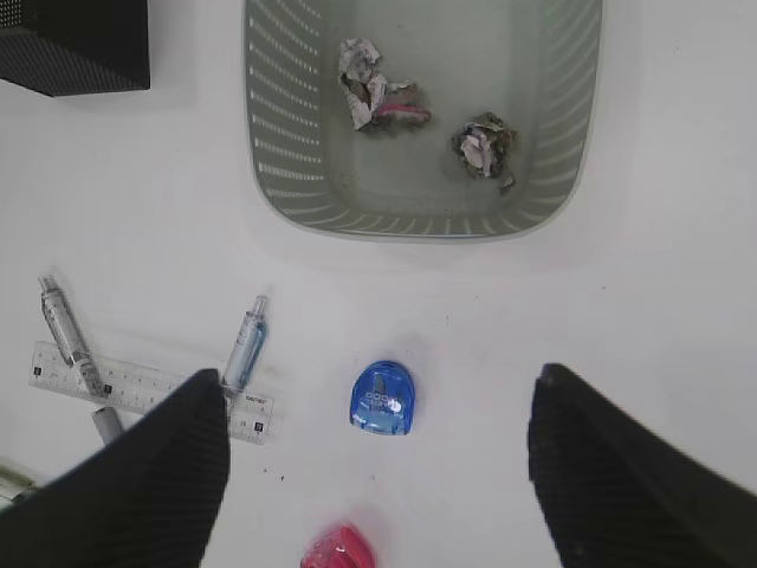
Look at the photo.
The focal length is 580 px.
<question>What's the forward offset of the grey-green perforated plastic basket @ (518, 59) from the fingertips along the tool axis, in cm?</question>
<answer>24.8 centimetres</answer>
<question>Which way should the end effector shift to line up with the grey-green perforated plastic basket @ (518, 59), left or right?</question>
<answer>right</answer>
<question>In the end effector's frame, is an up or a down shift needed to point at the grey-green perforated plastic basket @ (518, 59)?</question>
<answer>up</answer>
